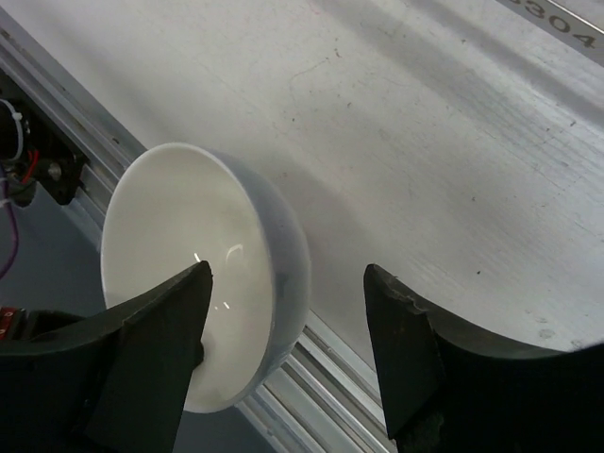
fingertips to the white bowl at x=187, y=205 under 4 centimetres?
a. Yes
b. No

b

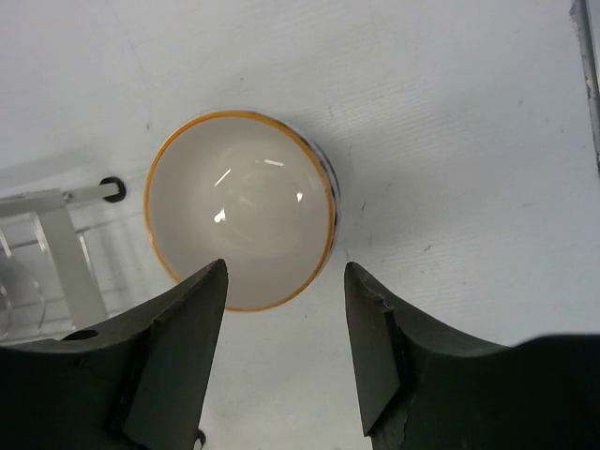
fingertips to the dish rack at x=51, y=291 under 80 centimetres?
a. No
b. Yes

b

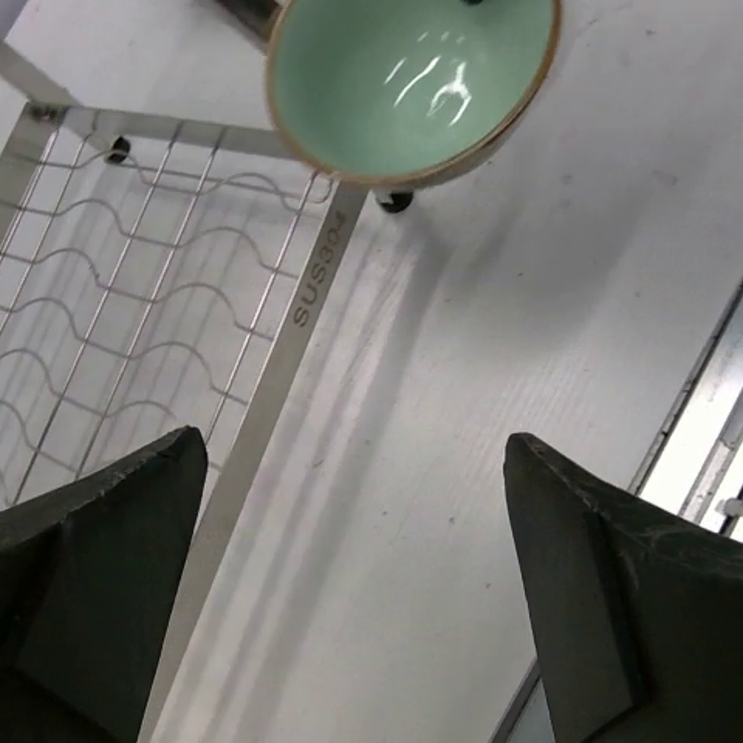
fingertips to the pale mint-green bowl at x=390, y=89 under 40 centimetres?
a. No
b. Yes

b

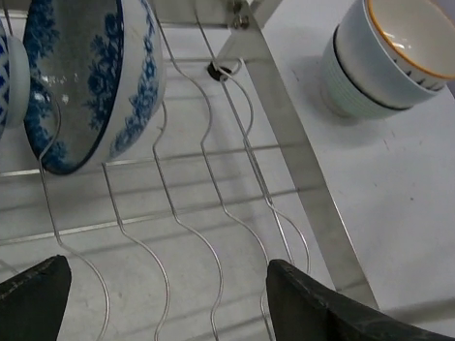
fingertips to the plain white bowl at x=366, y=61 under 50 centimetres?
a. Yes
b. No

a

